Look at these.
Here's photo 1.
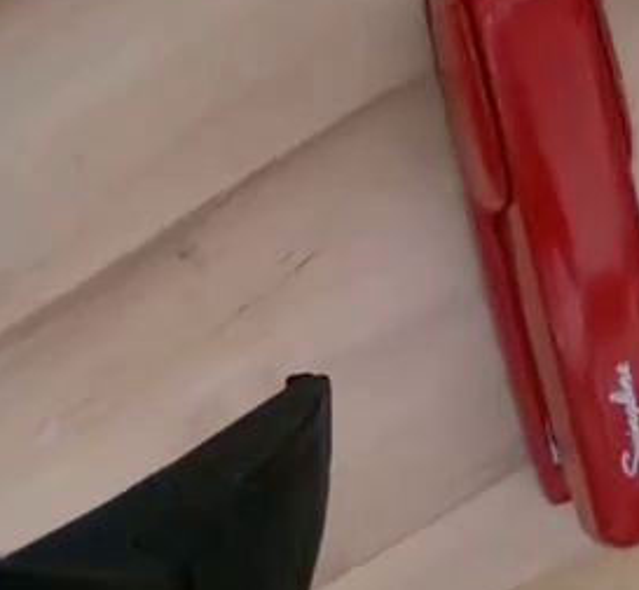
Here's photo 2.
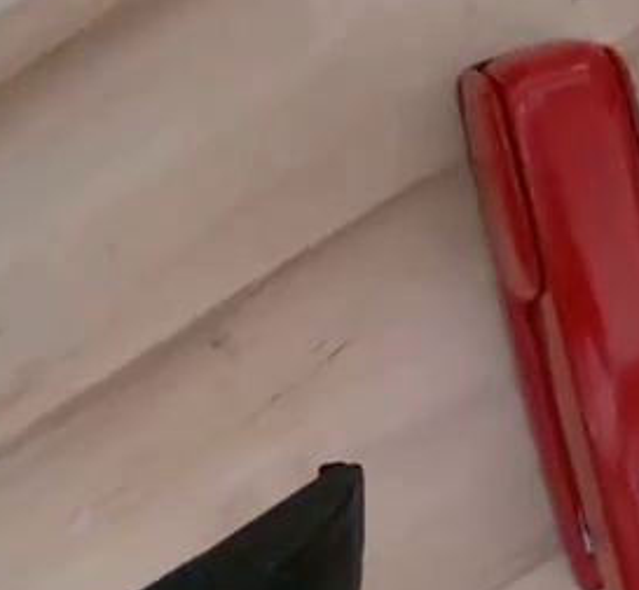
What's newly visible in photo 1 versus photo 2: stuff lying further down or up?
down
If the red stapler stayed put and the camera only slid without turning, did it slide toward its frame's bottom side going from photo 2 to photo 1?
yes
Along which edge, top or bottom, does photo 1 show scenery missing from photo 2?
bottom
